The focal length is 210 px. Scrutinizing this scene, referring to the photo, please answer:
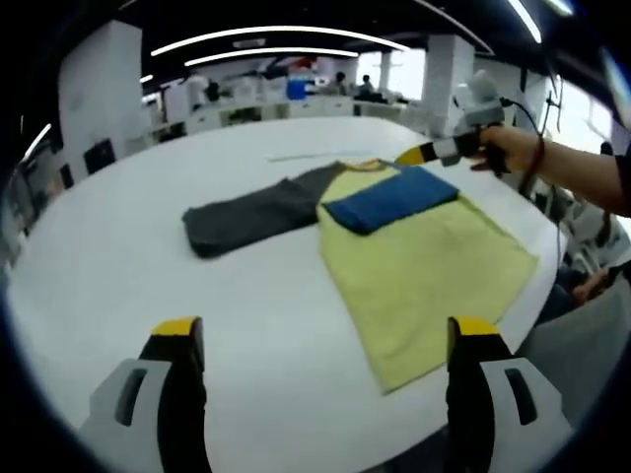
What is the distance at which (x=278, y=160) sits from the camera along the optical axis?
496mm

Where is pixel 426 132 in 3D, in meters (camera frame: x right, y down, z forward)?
(1.356, -1.304, 2.311)

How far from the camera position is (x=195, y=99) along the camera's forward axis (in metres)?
2.880

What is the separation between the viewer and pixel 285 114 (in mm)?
2173

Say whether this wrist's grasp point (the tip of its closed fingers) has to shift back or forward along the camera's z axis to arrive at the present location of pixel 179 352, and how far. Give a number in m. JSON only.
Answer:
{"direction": "back", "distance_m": 0.065}

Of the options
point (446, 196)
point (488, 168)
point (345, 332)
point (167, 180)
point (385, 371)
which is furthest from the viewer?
point (167, 180)

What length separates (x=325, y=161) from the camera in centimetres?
49.5

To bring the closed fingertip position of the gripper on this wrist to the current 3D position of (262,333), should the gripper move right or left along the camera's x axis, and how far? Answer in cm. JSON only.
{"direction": "left", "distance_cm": 5.4}

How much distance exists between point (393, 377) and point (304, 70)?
22.302 ft

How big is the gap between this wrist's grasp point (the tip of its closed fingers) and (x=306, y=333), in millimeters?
69

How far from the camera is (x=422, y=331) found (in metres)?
0.174

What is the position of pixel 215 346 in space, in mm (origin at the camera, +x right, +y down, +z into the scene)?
(-102, 108, 155)

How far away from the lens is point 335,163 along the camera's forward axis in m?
0.465

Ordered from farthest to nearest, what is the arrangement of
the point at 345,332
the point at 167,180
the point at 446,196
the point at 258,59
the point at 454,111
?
1. the point at 258,59
2. the point at 454,111
3. the point at 167,180
4. the point at 446,196
5. the point at 345,332

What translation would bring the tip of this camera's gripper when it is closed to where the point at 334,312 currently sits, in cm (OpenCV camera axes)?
(1.3, 2.9, 7.0)

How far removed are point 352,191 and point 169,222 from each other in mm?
336

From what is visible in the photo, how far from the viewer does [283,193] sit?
0.357 m

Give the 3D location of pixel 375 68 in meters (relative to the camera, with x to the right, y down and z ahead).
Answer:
(1.485, -4.708, 4.576)

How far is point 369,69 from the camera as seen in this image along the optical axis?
4.748 m

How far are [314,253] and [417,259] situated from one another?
0.133m

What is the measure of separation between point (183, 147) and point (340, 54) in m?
6.560

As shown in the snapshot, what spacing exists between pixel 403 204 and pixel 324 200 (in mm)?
136

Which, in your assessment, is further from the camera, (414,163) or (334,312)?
(414,163)

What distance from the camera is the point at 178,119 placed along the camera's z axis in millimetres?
1612

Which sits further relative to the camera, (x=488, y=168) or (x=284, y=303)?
(x=488, y=168)

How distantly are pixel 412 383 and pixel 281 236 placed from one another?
234 mm

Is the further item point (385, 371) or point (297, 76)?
point (297, 76)
